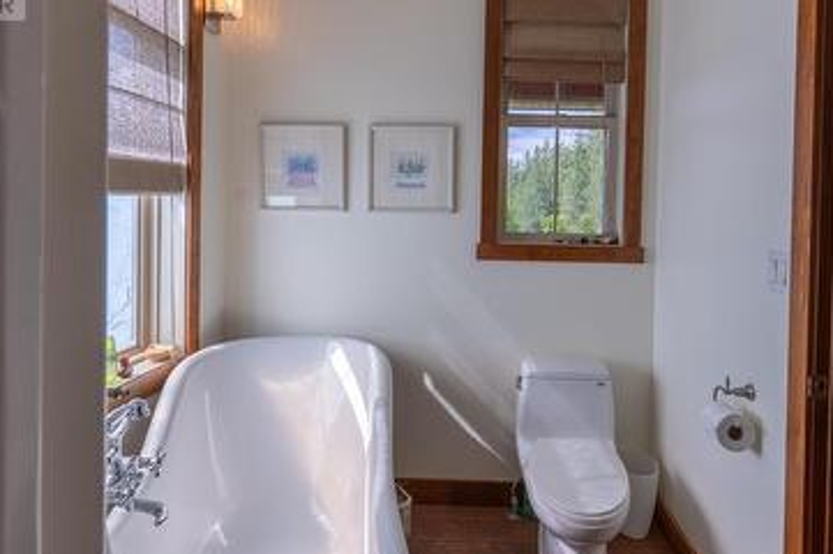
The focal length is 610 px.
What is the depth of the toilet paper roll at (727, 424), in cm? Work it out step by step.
Endpoints: (706, 425), (756, 425)
Real size ~ 14.7 cm
Size in the image = 756 - 706 = 50 px
Depth = focal length * real size / size in the image = 610 * 14.7 / 50 = 179.3 cm
